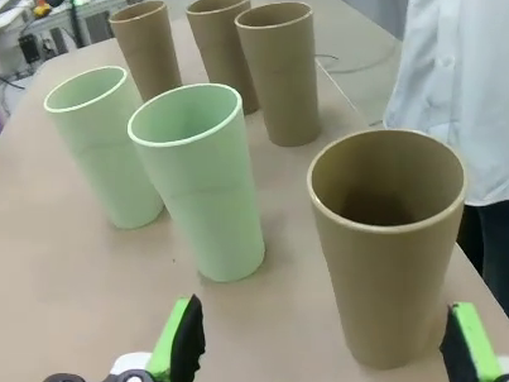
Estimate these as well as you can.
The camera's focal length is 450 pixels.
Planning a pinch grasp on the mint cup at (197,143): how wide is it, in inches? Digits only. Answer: 2.8
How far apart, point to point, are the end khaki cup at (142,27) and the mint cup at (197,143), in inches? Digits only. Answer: 14.5
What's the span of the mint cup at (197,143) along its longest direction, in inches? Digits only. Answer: 6.7
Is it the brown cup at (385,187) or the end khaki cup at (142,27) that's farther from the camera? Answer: end khaki cup
